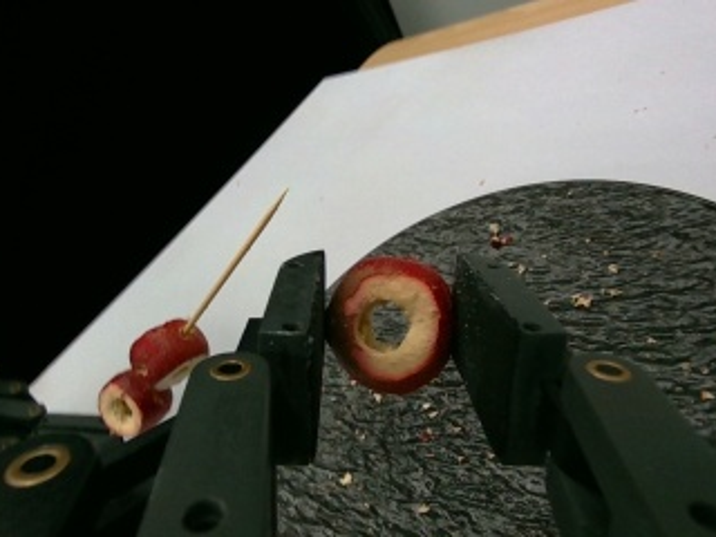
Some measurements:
depth check: the cored red fruit slice at (390, 323) vs the spot at (444, 159), which is farther Answer: the spot at (444, 159)
Need the farther of the spot at (229, 314) and the spot at (397, 370) from the camera. Answer: the spot at (229, 314)
What is the true 3D distance from the cored red fruit slice at (390, 323) to the spot at (587, 325)? Answer: about 8.5 cm
which is deeper the spot at (587, 325) or the spot at (526, 108) Answer: the spot at (526, 108)
